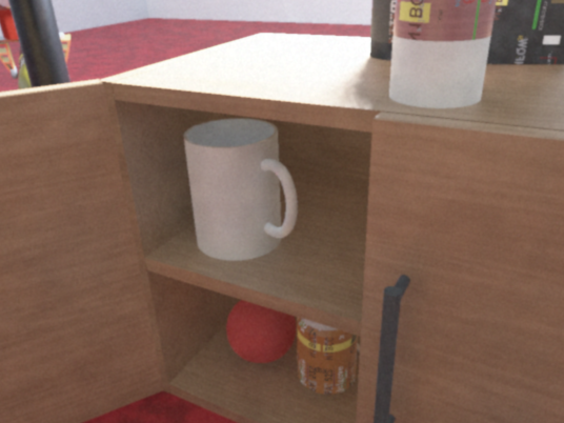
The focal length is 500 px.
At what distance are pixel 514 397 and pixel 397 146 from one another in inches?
7.54

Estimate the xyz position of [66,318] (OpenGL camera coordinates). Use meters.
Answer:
(-0.209, -0.104, -0.486)

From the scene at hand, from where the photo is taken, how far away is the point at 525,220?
29.0cm

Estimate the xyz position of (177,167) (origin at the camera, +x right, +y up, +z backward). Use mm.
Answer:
(-107, 44, -515)

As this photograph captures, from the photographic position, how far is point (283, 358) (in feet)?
1.984

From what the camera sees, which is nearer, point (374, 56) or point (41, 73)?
point (374, 56)

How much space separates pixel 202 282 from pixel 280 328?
0.445ft

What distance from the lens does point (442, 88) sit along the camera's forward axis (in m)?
0.315

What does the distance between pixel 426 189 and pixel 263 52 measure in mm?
280

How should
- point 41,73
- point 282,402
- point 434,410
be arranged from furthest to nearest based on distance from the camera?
point 41,73
point 282,402
point 434,410

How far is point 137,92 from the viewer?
1.343 ft

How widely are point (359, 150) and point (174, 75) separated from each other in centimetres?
28.3

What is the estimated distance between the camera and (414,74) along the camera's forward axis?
31.8 cm

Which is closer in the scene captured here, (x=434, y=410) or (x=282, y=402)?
(x=434, y=410)

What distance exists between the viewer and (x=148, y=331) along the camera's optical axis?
0.539 m

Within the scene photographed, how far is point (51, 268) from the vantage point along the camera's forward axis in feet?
1.507

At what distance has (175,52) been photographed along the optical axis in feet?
8.728
